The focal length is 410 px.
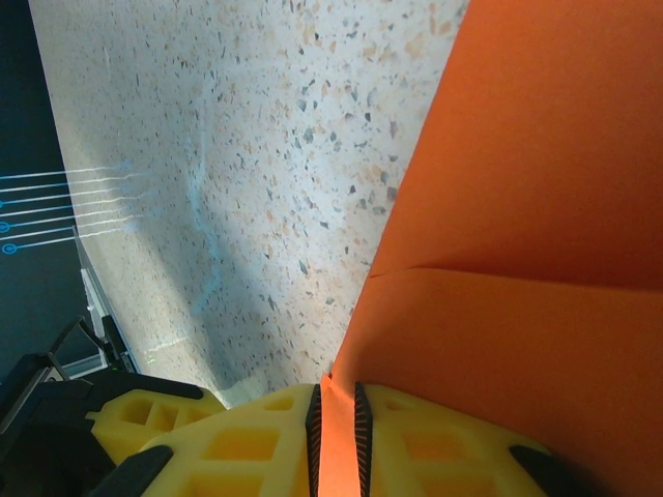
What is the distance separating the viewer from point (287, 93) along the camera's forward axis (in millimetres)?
98

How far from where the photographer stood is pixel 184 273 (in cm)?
20.2

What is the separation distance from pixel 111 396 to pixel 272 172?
4.22 inches

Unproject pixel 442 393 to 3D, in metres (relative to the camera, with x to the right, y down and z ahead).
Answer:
(0.020, 0.026, 0.074)

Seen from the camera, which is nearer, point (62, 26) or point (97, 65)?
point (97, 65)

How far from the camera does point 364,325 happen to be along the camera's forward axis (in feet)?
0.29

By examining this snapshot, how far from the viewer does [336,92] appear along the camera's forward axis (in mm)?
84

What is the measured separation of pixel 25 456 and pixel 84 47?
0.26 meters

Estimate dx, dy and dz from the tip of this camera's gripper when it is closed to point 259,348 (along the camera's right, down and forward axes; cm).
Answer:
(-2.8, 0.0, 5.5)

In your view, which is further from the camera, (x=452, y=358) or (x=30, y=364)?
(x=30, y=364)

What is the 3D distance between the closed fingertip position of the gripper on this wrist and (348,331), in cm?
1.6

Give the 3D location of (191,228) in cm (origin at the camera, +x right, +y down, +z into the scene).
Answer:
(-6.2, -1.1, 17.8)

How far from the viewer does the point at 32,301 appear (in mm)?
661

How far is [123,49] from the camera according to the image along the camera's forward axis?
7.82 inches

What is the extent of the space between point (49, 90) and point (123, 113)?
354 millimetres

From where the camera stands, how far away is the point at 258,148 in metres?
0.12

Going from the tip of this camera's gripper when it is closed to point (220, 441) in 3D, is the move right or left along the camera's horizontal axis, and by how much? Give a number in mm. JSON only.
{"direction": "left", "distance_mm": 20}

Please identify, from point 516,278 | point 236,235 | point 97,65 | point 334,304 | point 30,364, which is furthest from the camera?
point 97,65

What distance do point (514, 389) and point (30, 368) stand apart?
0.593ft

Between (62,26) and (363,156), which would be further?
(62,26)

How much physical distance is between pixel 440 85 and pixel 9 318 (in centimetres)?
81.2

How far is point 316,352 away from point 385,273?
0.150ft

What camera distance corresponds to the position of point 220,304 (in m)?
0.17

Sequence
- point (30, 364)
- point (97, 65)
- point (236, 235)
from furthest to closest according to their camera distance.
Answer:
point (97, 65)
point (30, 364)
point (236, 235)

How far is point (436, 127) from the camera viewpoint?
6.3 centimetres

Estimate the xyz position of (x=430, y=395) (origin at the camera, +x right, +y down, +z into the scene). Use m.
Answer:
(0.018, 0.027, 0.076)

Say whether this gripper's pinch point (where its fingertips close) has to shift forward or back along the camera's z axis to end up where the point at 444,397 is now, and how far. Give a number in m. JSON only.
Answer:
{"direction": "back", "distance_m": 0.019}
